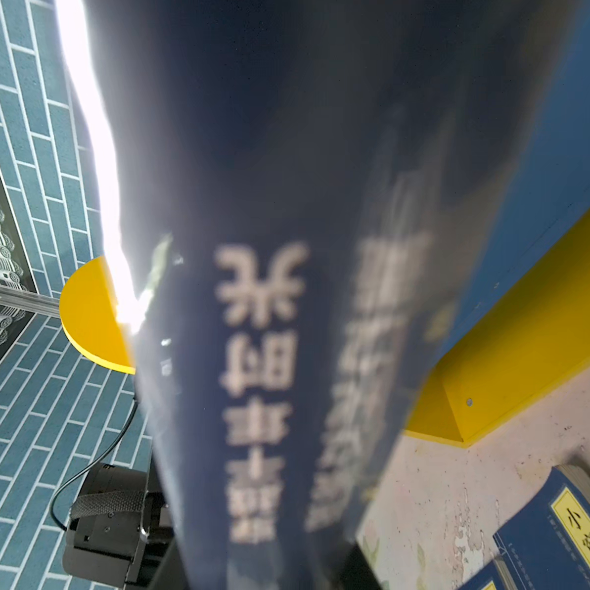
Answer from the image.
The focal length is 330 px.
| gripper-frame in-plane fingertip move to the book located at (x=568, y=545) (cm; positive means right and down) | (26.7, 21.1) |
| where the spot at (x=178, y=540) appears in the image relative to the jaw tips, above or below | below |
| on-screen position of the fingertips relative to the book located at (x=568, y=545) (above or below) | above |
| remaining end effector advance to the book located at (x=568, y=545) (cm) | 10.5 |
